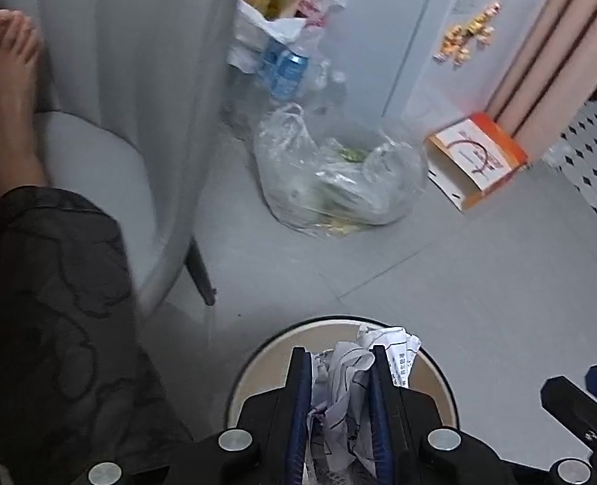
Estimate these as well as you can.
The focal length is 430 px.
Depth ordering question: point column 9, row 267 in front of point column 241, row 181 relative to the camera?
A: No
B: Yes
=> B: Yes
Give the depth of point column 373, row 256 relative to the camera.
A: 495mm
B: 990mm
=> B: 990mm
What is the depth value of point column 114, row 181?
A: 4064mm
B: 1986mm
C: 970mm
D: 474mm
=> D: 474mm
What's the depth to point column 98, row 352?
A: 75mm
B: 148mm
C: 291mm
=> C: 291mm
